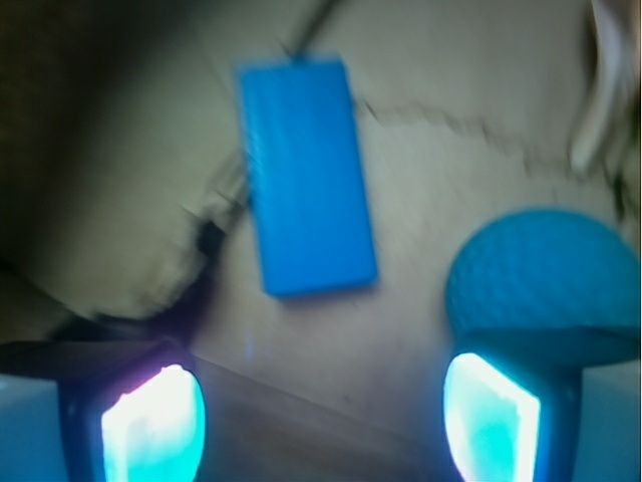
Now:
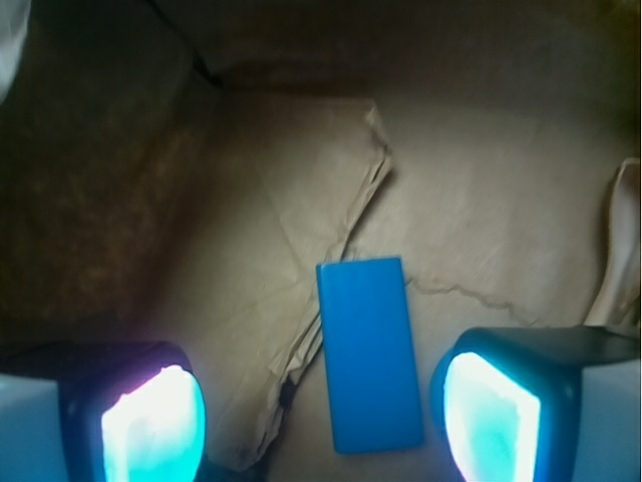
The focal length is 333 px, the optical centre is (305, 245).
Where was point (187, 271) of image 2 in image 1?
[96, 119]
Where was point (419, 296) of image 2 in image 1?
[374, 121]
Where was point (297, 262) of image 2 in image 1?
[226, 92]
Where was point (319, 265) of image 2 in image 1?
[246, 70]
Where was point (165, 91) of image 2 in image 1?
out of view
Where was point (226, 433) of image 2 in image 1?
[142, 300]
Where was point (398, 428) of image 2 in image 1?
[343, 262]
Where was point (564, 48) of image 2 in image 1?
out of view
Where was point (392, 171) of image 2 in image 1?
out of view
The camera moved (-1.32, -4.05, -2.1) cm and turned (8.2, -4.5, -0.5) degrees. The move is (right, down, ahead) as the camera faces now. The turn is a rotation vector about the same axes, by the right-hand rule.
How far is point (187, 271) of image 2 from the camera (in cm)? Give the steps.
Match in image 1: (96, 119)
Lens distortion: too large to triangulate
Estimated depth ≈ 14.6 cm
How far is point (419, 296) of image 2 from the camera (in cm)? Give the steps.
Match in image 1: (374, 121)
Lens distortion: small
Corrected for the turn = (374, 121) rotated by (-8.2, 4.5, 0.5) degrees = (399, 172)
Disparity in y = 172 - 296 = -124 px
Pixels from centre = 172 - 245 = -73 px
Depth = (focal length × move down - pixels from centre × move ahead) / disparity = (333 × (-4.05) - (-73) × (-2.1)) / (-124) = (-1348.65 - 153.3) / (-124) = -1501.95 / (-124) = 12.1 cm
